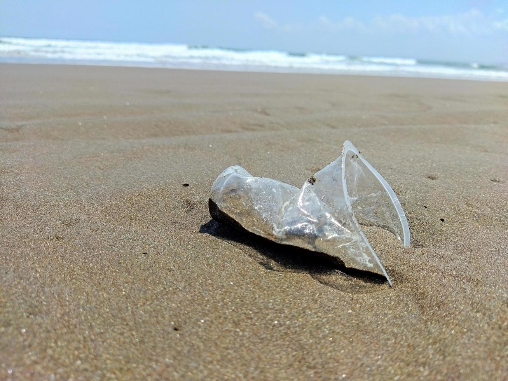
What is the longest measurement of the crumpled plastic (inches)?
~4.5 inches
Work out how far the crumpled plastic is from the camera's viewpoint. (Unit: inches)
~12.9 inches
